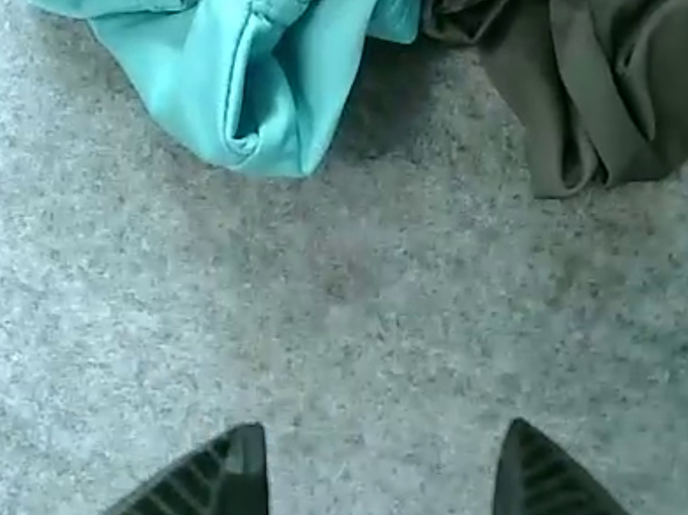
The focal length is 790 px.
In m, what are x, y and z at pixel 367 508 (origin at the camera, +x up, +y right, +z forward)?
(-0.081, 0.008, 0.254)

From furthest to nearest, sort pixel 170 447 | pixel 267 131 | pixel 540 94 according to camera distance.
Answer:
1. pixel 170 447
2. pixel 540 94
3. pixel 267 131

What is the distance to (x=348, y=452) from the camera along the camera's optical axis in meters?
0.26

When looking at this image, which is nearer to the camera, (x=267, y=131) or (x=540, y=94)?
(x=267, y=131)

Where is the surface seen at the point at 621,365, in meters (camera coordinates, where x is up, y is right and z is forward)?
(-0.034, 0.087, 0.252)

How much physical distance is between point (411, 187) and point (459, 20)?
0.05 m

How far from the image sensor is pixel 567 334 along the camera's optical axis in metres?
0.26

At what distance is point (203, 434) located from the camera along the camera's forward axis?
0.861 ft

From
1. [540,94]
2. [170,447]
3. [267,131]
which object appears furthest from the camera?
[170,447]

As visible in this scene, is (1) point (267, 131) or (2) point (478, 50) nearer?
(1) point (267, 131)

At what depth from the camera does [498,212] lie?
0.858 ft

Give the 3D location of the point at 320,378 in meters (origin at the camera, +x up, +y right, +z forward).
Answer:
(-0.040, -0.008, 0.260)

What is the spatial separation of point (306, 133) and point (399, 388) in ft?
0.29

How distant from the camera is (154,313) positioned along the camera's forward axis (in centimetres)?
26.9

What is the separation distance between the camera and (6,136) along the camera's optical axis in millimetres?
281

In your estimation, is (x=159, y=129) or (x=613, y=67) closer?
(x=613, y=67)

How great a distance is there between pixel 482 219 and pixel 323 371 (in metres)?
0.07

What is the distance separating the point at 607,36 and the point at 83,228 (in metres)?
0.18

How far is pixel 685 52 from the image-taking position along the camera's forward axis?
0.23 metres

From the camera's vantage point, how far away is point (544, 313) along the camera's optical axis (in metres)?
0.26

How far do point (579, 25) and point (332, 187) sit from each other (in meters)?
0.09

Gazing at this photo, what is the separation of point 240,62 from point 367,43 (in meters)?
0.09

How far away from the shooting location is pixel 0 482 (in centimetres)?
26.6
